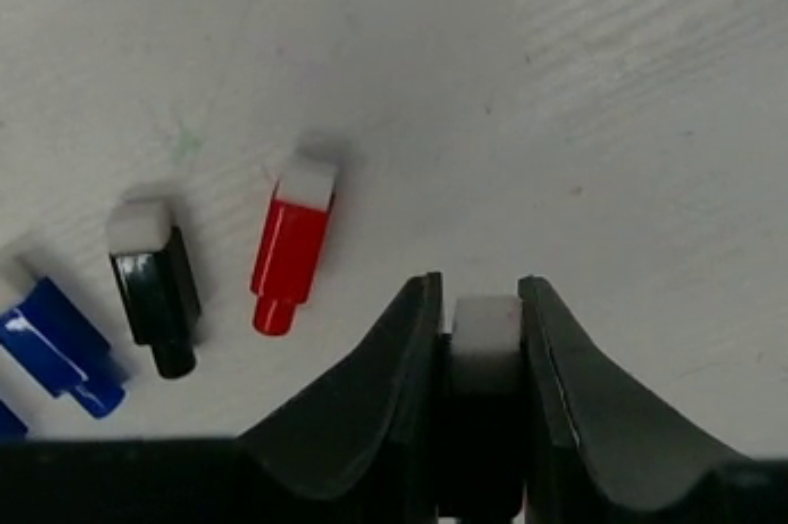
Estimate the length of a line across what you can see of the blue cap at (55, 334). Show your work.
Real size ≈ 1.7 cm
Opposite edges: (24, 366), (80, 310)
Size in pixels = √((80 − 24)² + (366 − 310)²) = 79 px
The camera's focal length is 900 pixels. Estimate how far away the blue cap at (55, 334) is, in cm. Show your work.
Distance from the camera = focal length × real size / size in pixels = 900 × 1.7 / 79 = 19.4 cm
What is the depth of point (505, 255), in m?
0.21
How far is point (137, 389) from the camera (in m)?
0.21
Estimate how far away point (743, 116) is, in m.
0.20
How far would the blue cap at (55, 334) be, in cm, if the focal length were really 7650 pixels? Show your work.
Distance from the camera = focal length × real size / size in pixels = 7650 × 1.7 / 79 = 164.6 cm
